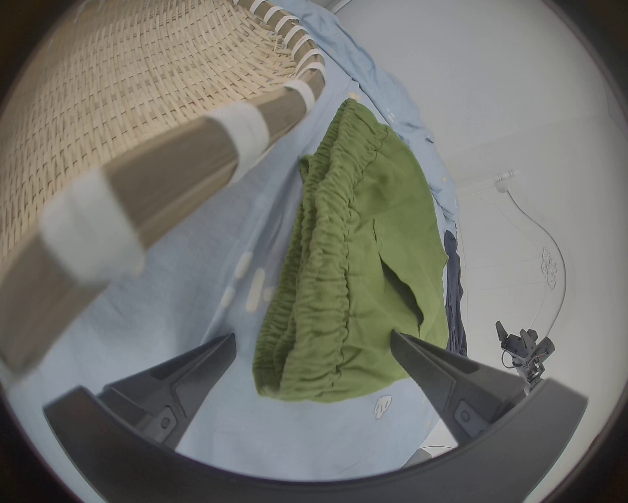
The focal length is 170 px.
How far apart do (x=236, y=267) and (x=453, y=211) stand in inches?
36.10

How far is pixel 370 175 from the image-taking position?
0.103 meters

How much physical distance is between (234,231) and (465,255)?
1230 mm

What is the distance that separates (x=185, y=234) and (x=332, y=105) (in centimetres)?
25.6

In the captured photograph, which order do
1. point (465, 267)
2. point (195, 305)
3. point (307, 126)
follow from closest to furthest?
1. point (195, 305)
2. point (307, 126)
3. point (465, 267)

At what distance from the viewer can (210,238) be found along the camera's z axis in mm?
83

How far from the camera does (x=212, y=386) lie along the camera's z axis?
60mm

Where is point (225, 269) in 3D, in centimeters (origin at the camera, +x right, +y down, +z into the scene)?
(-4.9, 0.9, 8.7)

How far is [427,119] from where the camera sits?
39.84 inches

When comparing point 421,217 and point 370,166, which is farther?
point 421,217

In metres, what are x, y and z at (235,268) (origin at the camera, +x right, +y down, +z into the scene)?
(-0.044, 0.010, 0.091)

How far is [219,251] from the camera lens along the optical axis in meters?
0.086

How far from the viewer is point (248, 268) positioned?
96 millimetres

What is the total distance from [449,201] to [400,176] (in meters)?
0.751

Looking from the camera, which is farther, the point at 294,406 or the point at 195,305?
the point at 294,406

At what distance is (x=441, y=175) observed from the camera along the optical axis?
1.764ft

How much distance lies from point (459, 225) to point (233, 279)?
4.385 feet

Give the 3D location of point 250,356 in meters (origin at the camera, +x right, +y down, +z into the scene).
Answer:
(-0.038, 0.062, 0.087)

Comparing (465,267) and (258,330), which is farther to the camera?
(465,267)

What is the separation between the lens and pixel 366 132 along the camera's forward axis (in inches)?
3.45

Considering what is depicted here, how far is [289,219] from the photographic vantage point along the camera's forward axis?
121 mm

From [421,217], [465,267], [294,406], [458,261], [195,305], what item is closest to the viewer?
[195,305]

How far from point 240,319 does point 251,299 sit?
0.042 feet
